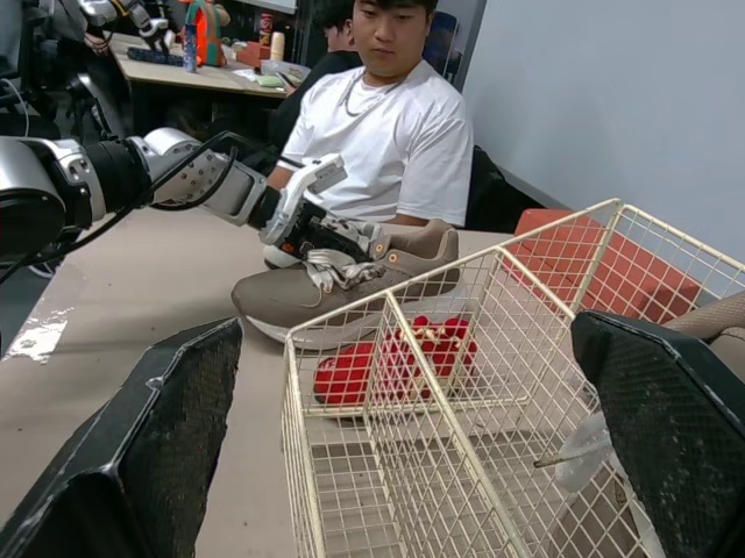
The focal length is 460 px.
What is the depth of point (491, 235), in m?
0.79
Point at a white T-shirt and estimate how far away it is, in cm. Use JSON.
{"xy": [408, 148], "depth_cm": 90.5}
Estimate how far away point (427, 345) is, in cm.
38.4
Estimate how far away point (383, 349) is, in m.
0.33
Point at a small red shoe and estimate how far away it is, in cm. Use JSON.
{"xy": [342, 377], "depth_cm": 36.0}
